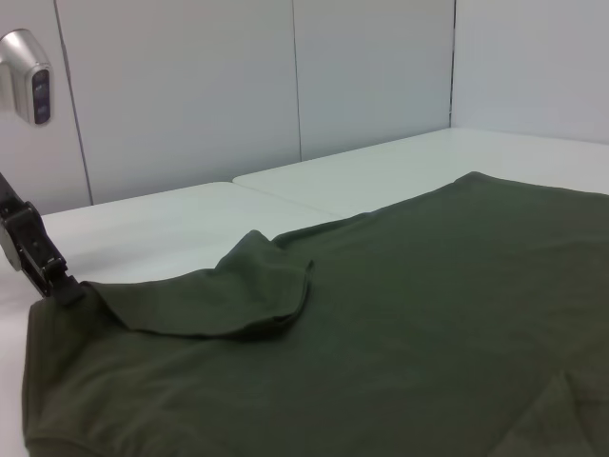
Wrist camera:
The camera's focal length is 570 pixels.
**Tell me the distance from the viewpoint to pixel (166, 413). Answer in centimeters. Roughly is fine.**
around 36cm

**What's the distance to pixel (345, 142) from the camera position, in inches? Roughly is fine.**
around 46in

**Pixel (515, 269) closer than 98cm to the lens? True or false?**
true

